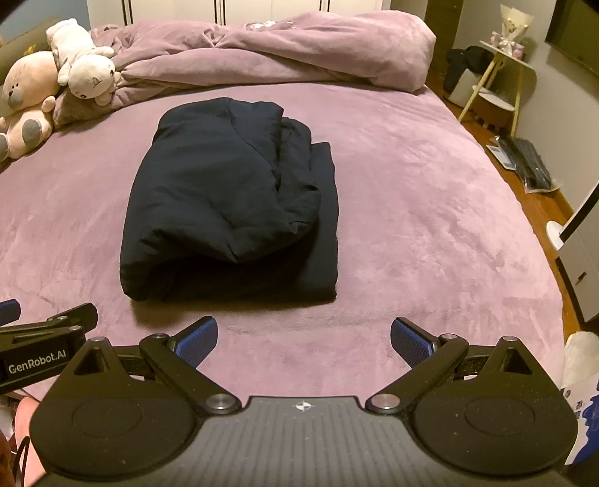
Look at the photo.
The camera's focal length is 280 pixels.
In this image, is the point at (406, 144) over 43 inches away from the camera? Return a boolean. false
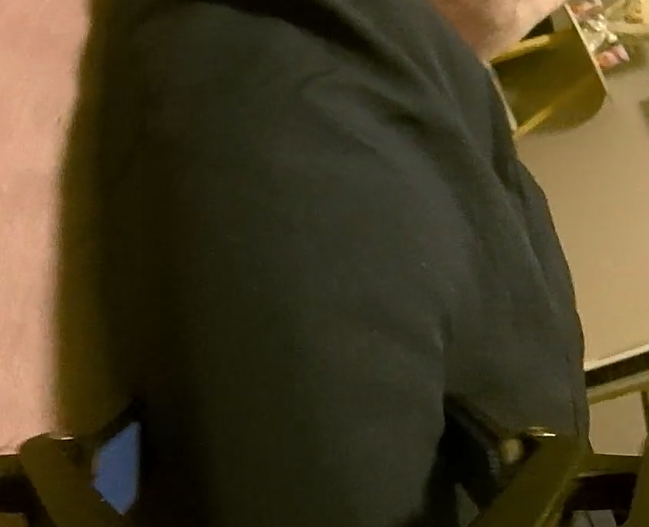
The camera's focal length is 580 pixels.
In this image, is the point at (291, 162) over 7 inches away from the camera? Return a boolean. false
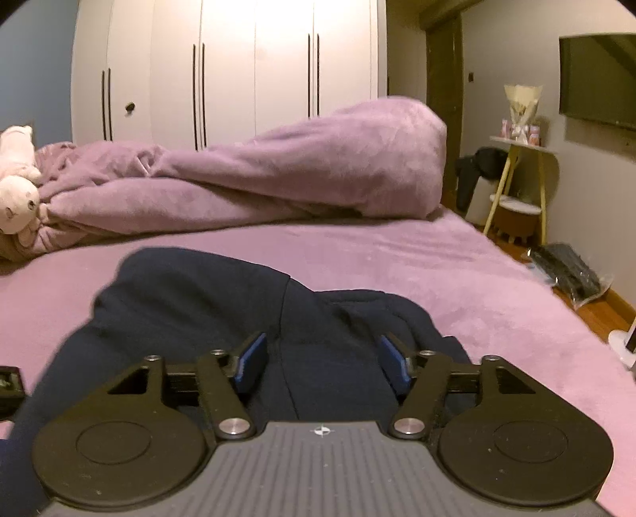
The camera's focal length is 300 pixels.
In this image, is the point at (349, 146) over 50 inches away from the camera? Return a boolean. false
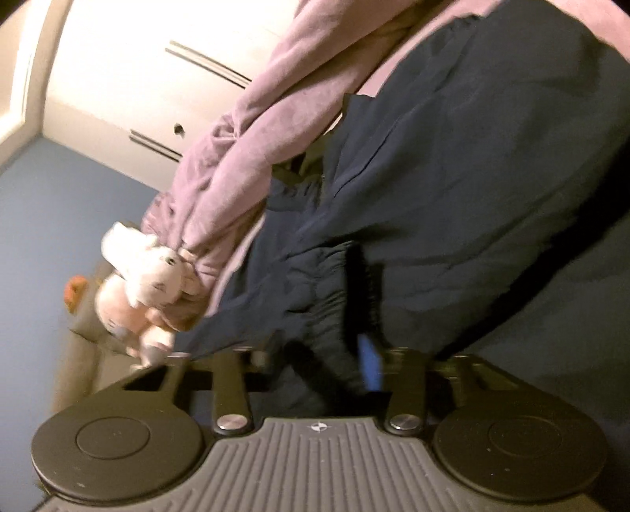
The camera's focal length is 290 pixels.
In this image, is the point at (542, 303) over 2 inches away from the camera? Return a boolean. true
